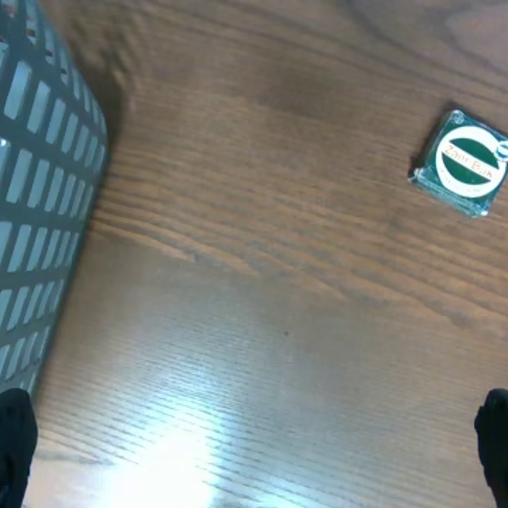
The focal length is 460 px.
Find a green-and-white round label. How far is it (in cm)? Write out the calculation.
Pixel: (472, 154)
Opposite edges: (438, 145), (502, 177)
Size in pixels = sqrt((502 - 438)^2 + (177 - 145)^2) = 72 px
Physical size: about 5.6 cm
Depth = focal length * physical size / size in pixels = 460 * 5.6 / 72 = 35.8 cm
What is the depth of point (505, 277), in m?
0.377
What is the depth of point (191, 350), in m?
0.380
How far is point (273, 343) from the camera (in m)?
0.379
